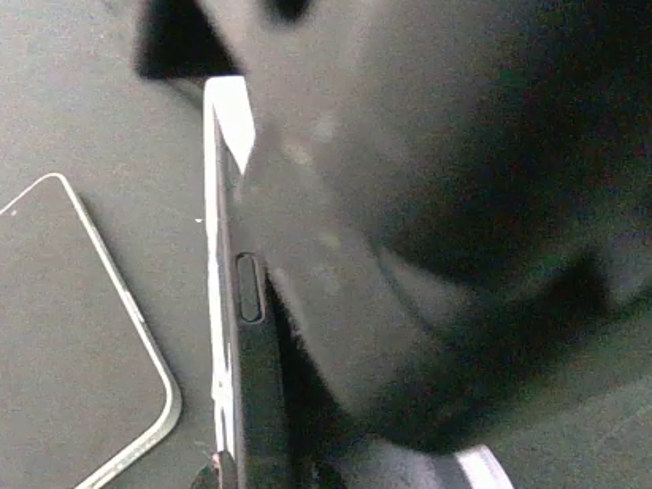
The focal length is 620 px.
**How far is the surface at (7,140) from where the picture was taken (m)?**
Its depth is about 0.323 metres.

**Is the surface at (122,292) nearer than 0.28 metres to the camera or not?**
yes

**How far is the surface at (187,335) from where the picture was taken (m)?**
I'd estimate 0.210 metres.

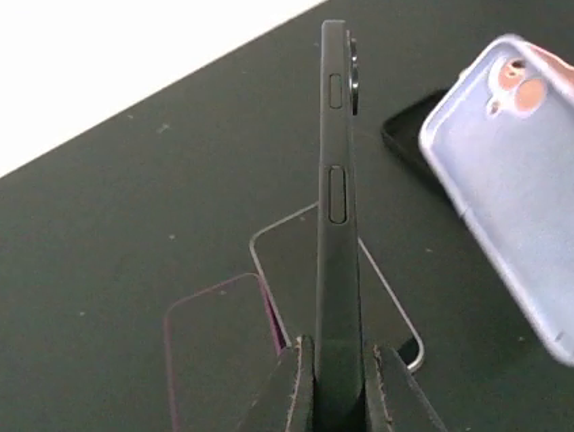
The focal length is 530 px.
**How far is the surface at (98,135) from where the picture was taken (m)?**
Its depth is about 0.577 metres.

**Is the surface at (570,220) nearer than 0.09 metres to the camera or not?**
no

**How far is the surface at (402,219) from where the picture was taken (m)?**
I'd estimate 0.373 metres.

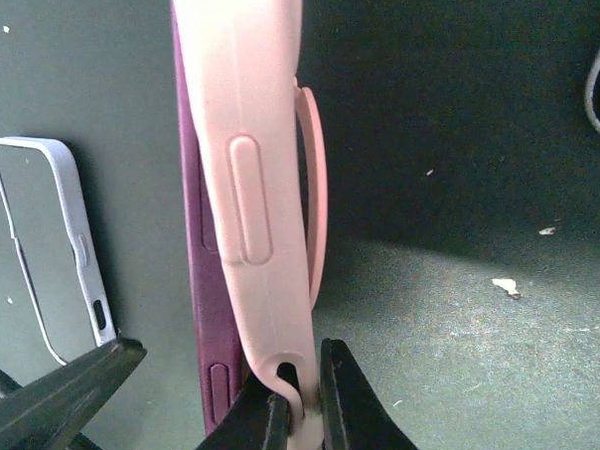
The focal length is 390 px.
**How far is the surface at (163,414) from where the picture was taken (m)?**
Its depth is about 0.232 metres.

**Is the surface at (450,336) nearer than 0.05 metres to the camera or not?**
no

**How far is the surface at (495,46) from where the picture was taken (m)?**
I'd estimate 0.090 metres.

